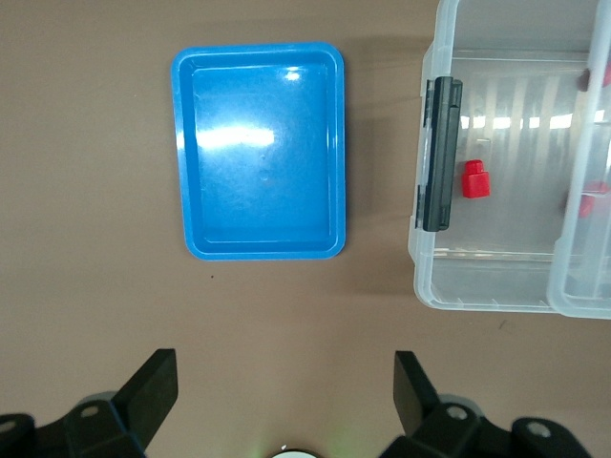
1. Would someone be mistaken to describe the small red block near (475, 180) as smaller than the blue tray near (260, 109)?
no
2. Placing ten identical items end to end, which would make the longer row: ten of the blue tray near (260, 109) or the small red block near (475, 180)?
the blue tray
